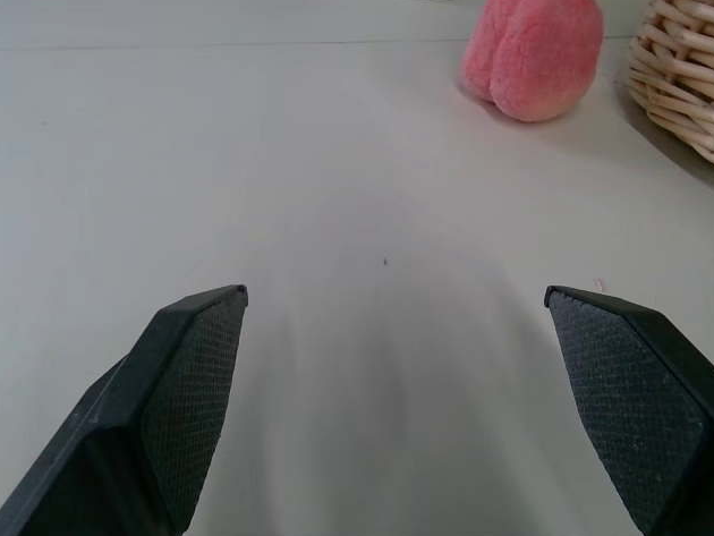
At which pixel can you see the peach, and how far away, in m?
[534, 53], 0.204 m

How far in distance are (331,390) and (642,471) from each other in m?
0.076

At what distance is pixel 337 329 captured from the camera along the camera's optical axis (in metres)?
0.137

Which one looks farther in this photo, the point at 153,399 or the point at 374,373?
the point at 374,373

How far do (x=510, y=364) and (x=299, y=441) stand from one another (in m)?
0.064

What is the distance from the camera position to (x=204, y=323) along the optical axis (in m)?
0.079

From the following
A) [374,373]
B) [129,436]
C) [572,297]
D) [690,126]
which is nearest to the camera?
[129,436]

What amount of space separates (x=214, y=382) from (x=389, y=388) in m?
0.056

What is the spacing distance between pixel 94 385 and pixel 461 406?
9.0 centimetres

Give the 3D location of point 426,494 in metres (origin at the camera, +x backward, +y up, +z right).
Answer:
(-0.106, -0.054, 0.017)

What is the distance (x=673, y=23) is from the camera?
0.672 ft

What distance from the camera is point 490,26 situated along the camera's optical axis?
213mm

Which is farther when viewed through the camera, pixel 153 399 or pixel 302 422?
pixel 302 422

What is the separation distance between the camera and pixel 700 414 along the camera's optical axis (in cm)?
6.0

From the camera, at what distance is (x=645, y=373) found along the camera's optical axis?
6.8 centimetres

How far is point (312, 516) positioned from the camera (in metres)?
0.102

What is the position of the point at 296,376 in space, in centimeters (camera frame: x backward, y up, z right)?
(-12.6, -3.1, -1.7)

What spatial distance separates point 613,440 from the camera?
0.077m
